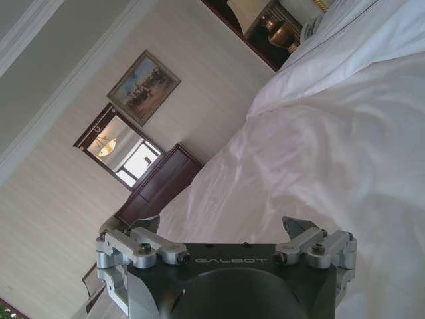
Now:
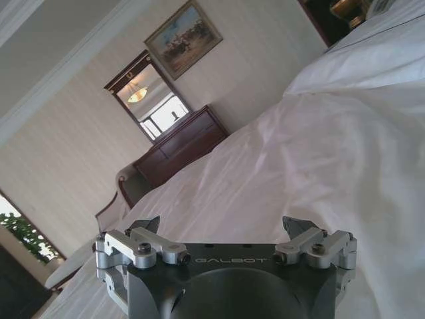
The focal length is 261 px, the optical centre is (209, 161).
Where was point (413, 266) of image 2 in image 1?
[360, 198]
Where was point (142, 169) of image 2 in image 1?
[125, 219]
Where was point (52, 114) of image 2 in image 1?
[21, 182]
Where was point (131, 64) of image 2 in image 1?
[98, 118]
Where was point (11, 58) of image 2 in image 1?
out of view
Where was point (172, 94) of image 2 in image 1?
[142, 140]
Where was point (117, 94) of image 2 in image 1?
[88, 149]
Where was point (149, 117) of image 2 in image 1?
[123, 167]
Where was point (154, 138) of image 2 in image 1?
[131, 185]
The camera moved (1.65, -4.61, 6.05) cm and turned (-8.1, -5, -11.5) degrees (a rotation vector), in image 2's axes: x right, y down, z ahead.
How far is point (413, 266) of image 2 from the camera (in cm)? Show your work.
In image 1: (360, 198)
Lens distortion: small
Without the rotation = (360, 198) rotated by (8.1, 5, 11.5) degrees = (381, 195)
Parallax in y = 195 - 266 = -71 px
Pixels from centre = 195 - 161 = 34 px
Depth = (focal length · move down - pixels from centre · move ahead) / parallax = (261 · (-4.61) - 34 · 6.05) / (-71) = (-1203.21 - 205.7) / (-71) = -1408.91 / (-71) = 19.8 cm
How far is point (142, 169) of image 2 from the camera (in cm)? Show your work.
In image 1: (125, 219)
Lens distortion: small
Without the rotation = (125, 219) rotated by (8.1, 5, 11.5) degrees = (145, 166)
Parallax in x = 145 - 142 = 3 px, too small to triangulate
Depth ≈ 316.8 cm
